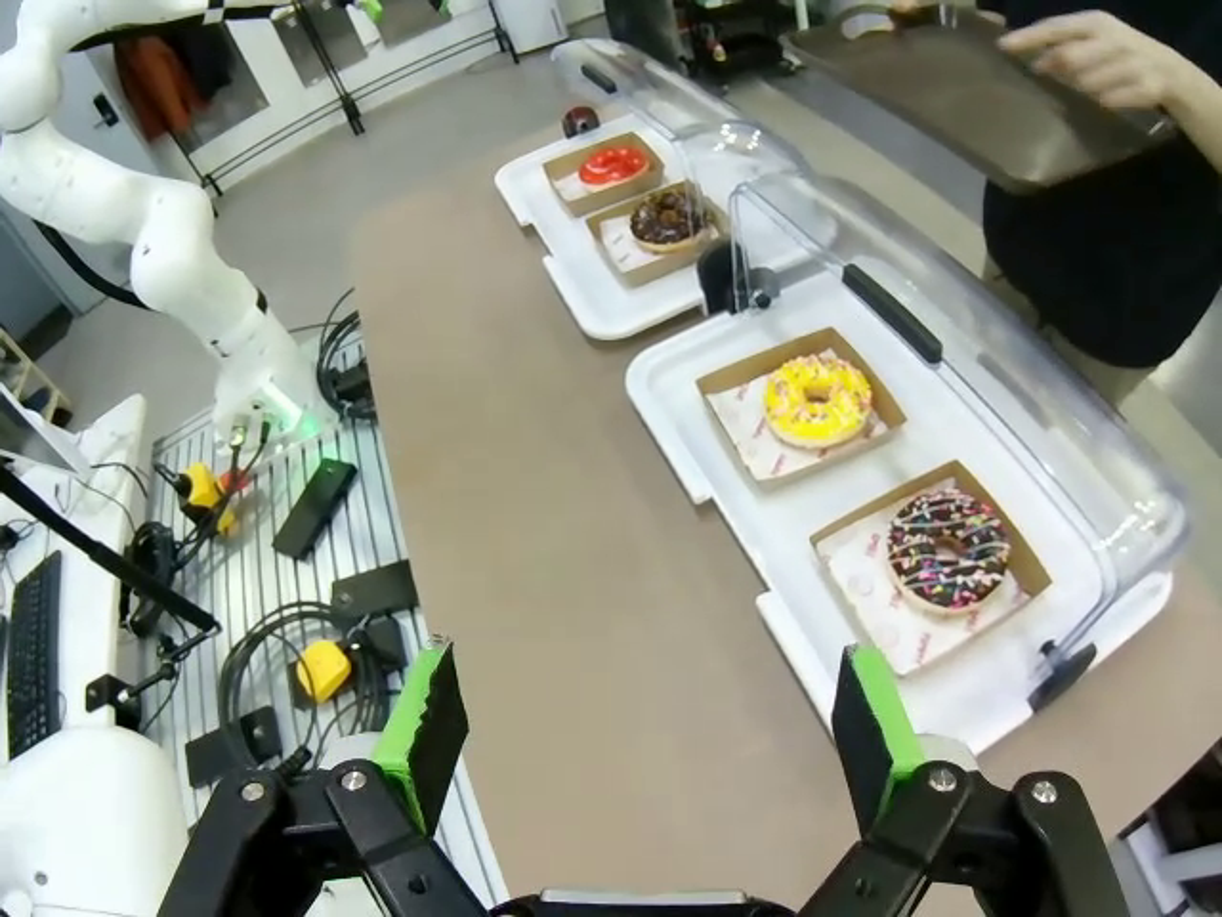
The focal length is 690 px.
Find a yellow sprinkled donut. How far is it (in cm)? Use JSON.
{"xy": [816, 400], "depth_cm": 59.5}
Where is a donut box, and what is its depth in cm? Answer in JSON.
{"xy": [913, 639], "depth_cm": 46.3}
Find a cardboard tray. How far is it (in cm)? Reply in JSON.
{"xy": [732, 377], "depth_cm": 62.5}
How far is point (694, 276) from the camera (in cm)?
73.1
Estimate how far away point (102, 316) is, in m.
3.248
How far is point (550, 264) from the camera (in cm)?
77.6
